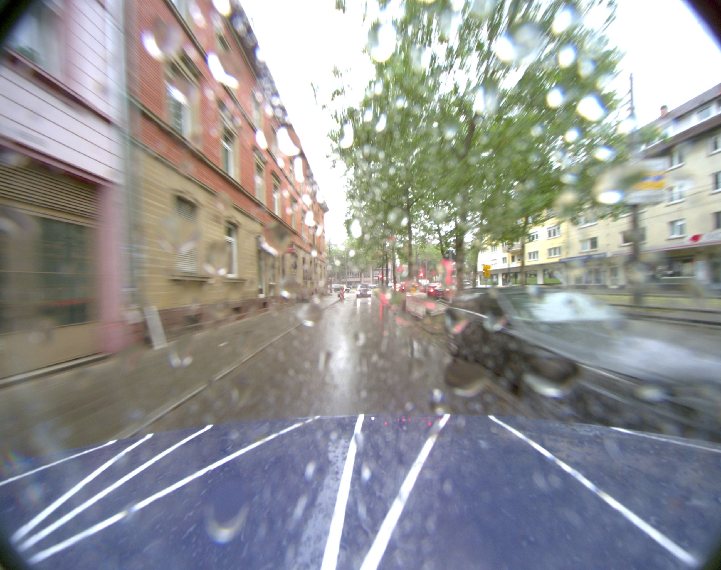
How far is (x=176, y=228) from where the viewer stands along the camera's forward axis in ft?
23.2

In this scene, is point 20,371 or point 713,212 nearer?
point 20,371

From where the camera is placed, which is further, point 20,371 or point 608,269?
point 608,269

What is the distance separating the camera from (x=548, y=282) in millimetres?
34169

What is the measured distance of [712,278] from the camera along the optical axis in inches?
738

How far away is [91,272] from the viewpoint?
482 centimetres

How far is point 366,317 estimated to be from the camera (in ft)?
44.1

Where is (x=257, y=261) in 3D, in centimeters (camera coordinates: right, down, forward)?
(-547, -137, 1329)

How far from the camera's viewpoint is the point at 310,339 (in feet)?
25.9

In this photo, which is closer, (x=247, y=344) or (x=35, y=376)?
(x=35, y=376)

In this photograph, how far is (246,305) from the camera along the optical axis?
1062 cm

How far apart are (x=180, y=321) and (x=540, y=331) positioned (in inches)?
324

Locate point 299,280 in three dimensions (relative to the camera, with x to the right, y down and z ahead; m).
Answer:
(-4.96, -0.55, 20.26)

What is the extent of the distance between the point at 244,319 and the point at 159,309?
14.0 ft

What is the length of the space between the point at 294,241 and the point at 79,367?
50.2 feet

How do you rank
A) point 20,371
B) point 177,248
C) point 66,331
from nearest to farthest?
point 20,371 < point 66,331 < point 177,248

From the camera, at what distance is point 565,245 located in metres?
30.9

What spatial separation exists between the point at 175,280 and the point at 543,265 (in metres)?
39.0

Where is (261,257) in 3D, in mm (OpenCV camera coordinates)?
(-5307, -1612, 13352)

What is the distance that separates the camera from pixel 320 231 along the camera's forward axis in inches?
1204

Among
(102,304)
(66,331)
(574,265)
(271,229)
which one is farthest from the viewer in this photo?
(574,265)

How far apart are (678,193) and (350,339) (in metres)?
29.6

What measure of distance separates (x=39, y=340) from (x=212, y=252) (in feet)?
16.0
